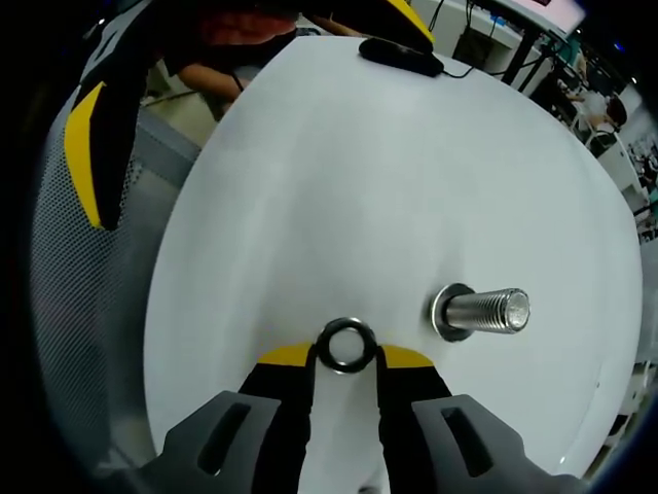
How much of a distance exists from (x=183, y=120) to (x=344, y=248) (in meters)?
1.17

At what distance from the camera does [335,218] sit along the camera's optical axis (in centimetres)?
14.3

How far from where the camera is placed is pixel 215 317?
0.13m

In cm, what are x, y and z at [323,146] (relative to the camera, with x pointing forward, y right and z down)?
(15.9, -1.1, -8.3)

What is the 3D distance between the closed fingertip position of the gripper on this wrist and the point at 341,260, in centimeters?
5.7

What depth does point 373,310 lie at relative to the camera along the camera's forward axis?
0.421ft

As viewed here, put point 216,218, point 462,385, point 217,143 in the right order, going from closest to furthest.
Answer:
point 462,385, point 216,218, point 217,143

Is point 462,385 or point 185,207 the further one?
point 185,207

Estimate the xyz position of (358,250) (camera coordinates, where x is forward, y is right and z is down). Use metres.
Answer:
(0.138, 0.013, -0.001)

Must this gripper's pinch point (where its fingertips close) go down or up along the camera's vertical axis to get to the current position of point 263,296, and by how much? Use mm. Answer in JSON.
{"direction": "up", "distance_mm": 33}

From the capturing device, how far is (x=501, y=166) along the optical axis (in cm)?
15.6

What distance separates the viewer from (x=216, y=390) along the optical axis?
0.12m

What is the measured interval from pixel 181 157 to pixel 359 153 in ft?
0.54

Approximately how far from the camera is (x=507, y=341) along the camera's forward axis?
119 millimetres

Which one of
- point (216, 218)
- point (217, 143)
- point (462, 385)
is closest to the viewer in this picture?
point (462, 385)

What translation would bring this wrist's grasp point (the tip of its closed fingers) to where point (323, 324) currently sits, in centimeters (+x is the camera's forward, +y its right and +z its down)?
(0.1, -1.2, -1.8)

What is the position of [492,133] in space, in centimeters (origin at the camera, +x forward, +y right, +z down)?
(16.7, 17.0, -13.0)

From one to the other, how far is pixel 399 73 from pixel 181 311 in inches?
12.93

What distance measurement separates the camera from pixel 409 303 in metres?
0.13

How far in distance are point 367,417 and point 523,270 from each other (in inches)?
6.46

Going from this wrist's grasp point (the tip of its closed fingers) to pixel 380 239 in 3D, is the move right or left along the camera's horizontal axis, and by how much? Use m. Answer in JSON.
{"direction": "right", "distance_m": 0.024}

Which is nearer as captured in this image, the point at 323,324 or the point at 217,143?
the point at 323,324

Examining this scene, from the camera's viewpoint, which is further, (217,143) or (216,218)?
(217,143)

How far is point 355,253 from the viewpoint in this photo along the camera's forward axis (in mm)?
137

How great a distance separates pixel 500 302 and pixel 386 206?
9.8cm

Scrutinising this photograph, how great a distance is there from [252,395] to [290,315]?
6.9cm

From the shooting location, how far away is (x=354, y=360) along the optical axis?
0.395 ft
